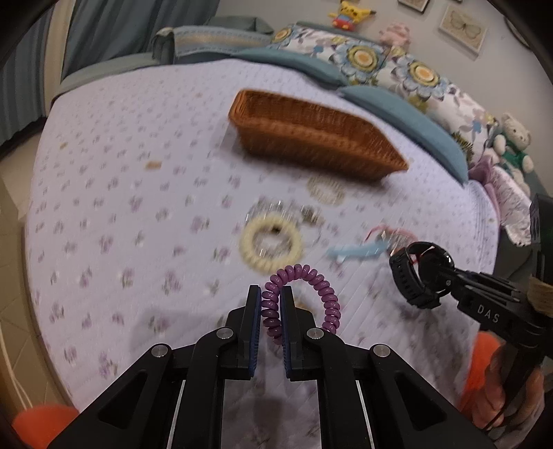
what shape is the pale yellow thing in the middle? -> a round ring
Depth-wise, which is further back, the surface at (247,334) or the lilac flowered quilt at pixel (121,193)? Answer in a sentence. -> Of the pair the surface at (247,334) and the lilac flowered quilt at pixel (121,193), the one farther out is the lilac flowered quilt at pixel (121,193).
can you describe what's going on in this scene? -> a pale surface with a small floral print has a brown box and a scatter of bracelet-like bits on it. black gripper parts reach in from the bottom and right, and a hand shows at the right edge. patterned cushions and soft toys sit in the background.
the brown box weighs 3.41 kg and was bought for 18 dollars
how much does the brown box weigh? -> the brown box weighs 3.41 kg.
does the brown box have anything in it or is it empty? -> looks empty
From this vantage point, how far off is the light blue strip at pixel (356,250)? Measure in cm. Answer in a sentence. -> The distance between the camera and the light blue strip at pixel (356,250) comes out to 21.8 centimetres.
